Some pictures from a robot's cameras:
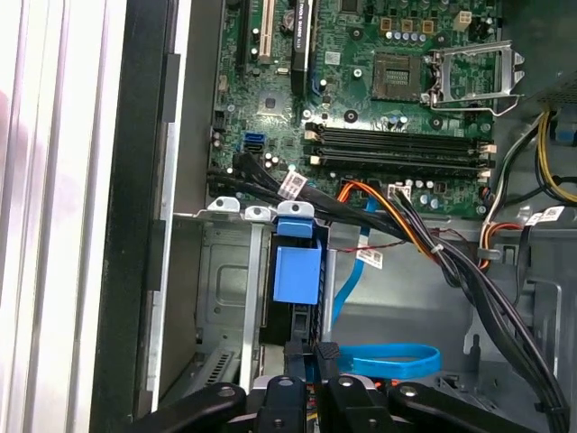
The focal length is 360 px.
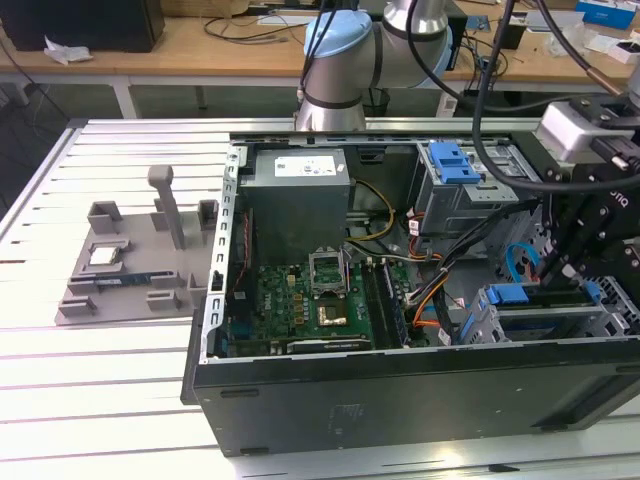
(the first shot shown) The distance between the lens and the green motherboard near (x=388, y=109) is 0.312 m.
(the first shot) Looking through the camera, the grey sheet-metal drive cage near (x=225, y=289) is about 0.323 m away.
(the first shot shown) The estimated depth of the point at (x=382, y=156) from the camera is 0.302 m.
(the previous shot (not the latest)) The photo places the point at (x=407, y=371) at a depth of 0.164 m.
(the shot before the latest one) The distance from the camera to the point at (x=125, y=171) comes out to 0.154 m.
